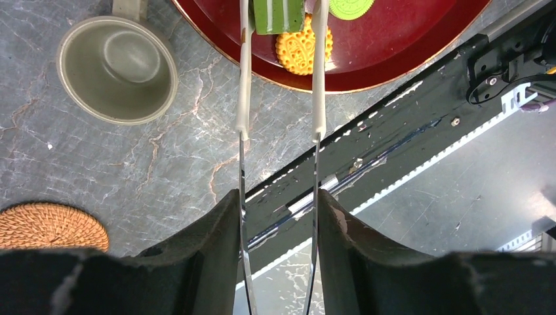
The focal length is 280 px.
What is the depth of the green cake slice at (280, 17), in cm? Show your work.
Actual size ~ 3.0 cm
Edge pixels: (254, 17), (303, 17)
Apparent size = 303 - 254 = 49 px
Distance = focal length * actual size / apparent size = 280 * 3.0 / 49 = 17.1 cm
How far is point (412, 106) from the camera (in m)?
0.31
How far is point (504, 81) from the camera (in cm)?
31.3
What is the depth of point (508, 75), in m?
0.30
